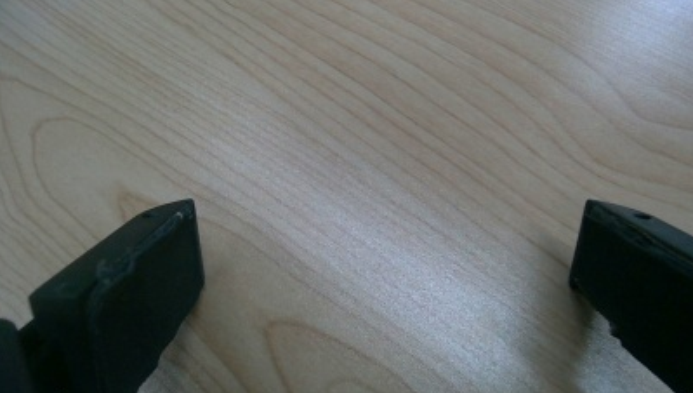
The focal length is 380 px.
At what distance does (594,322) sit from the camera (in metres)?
0.092

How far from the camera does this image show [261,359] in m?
0.090

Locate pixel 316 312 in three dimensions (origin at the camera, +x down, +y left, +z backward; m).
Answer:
(0.029, 0.007, -0.095)

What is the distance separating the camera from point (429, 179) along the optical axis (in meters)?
0.110

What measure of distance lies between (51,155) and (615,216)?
150 mm

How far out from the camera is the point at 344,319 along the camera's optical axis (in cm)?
9.4

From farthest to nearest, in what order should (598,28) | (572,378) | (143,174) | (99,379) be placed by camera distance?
(598,28) > (143,174) > (572,378) > (99,379)

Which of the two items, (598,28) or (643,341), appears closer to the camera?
(643,341)

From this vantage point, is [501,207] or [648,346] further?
[501,207]

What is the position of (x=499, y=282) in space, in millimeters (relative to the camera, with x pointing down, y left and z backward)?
(22, -39, -97)

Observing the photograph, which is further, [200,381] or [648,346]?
[200,381]

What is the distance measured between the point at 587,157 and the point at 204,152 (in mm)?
116

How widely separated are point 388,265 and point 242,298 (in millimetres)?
38

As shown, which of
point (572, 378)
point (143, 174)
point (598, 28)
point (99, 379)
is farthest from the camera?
point (598, 28)

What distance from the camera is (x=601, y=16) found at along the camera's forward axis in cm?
13.8

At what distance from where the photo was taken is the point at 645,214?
0.073m

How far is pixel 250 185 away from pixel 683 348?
10.0 centimetres

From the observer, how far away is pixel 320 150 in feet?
0.377

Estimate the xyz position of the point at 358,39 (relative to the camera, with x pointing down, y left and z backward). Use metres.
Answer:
(-0.057, -0.004, -0.135)

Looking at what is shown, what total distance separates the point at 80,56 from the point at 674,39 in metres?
0.212

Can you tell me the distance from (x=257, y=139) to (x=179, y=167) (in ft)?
0.080

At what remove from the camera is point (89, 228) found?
105mm

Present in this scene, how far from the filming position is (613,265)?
0.237 feet
